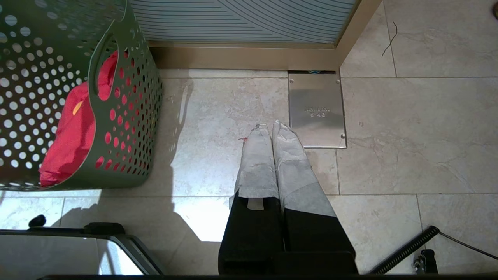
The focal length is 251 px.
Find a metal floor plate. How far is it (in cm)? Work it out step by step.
Position in the image: (317, 110)
Edges: (316, 73), (318, 148)
Apparent size = √((318 − 316)² + (148 − 73)²) = 75 px
Physical size ≈ 23.3 cm
Depth = focal length × physical size / apparent size = 251 × 23.3 / 75 = 78.0 cm
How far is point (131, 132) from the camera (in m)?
0.498
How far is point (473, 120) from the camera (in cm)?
72.3
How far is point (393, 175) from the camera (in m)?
0.690
